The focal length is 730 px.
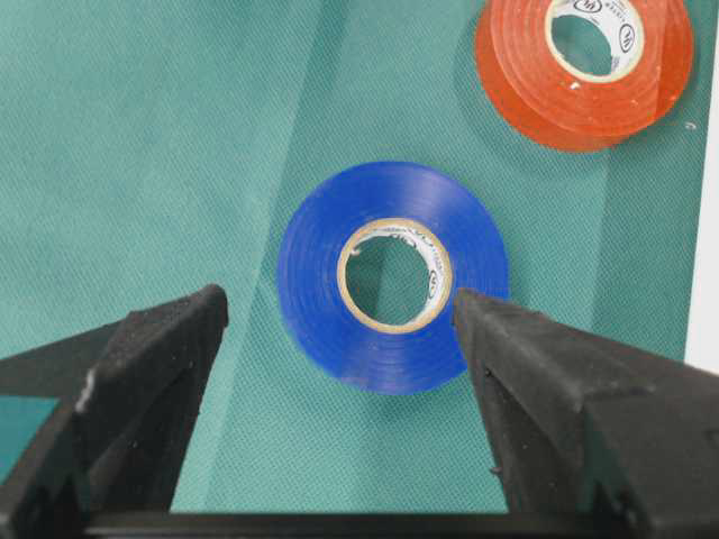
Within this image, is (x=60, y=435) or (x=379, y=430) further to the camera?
(x=379, y=430)

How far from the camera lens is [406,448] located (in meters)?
0.24

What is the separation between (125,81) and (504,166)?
13.4cm

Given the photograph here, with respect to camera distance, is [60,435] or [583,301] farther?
[583,301]

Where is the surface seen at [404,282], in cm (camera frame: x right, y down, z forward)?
(1.7, 0.1, 25.0)

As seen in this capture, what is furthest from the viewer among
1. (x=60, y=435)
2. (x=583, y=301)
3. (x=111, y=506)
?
(x=583, y=301)

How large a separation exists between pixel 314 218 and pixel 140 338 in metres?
0.12

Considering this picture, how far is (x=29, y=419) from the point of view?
3.24 inches

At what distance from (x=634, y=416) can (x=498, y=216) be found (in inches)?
7.03

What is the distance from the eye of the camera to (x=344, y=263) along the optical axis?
0.23 meters

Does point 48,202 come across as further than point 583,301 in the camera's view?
No

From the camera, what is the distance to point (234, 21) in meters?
0.25

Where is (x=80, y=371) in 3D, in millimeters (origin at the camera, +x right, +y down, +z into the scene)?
(-36, 12, 97)

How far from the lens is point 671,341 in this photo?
260 mm

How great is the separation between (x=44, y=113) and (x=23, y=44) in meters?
0.03

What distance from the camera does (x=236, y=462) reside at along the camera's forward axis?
23.3cm

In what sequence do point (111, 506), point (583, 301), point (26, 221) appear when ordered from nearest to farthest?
point (111, 506), point (26, 221), point (583, 301)

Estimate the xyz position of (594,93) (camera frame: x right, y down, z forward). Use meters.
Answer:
(0.082, -0.064, 0.249)

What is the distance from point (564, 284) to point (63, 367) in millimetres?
195

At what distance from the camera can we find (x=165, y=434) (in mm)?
125

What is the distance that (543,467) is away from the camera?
12.2cm

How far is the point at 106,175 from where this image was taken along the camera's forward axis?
240 millimetres

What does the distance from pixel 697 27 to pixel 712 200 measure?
90 millimetres
